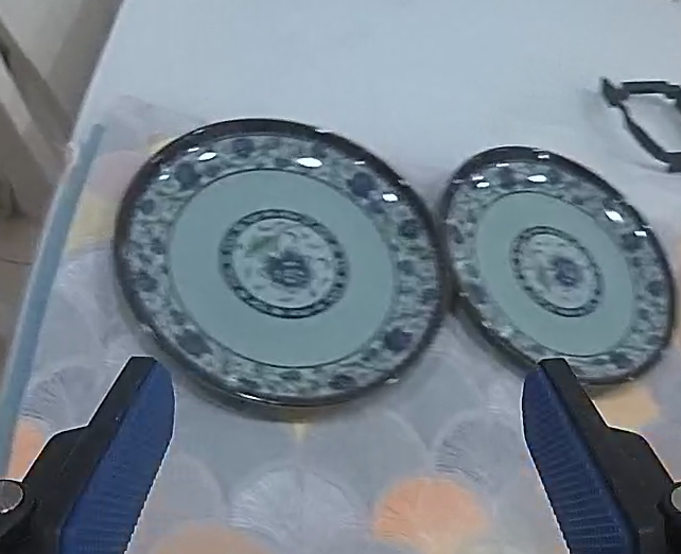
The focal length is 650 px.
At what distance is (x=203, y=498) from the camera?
0.870ft

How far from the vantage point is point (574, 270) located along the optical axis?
40.3cm

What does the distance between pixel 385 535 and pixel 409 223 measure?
175 millimetres

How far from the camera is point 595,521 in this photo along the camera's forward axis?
0.085m

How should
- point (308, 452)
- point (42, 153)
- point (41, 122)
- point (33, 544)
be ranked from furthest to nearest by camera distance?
point (41, 122) > point (42, 153) > point (308, 452) > point (33, 544)

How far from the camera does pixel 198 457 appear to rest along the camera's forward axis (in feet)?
0.902

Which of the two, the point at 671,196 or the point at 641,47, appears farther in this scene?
the point at 641,47

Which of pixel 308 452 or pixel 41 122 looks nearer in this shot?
pixel 308 452

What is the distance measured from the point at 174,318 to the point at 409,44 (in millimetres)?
335

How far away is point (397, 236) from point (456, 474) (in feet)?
0.454

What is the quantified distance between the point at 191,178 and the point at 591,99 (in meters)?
0.395

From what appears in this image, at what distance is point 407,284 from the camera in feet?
1.156

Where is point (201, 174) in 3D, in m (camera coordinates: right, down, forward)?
(-0.078, -0.056, 0.353)

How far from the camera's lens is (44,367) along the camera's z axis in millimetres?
269

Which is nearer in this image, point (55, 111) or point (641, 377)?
point (641, 377)

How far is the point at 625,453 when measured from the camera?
8.8 cm

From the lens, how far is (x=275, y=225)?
355 mm

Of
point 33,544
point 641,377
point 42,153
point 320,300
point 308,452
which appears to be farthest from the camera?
point 42,153

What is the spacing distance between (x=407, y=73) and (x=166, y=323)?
299 mm

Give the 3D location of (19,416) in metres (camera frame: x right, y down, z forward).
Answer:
(-0.137, 0.063, 0.254)

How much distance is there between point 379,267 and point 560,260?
12.9 centimetres

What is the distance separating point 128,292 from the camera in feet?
0.962

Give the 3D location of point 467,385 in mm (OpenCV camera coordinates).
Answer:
(66, 58, 337)
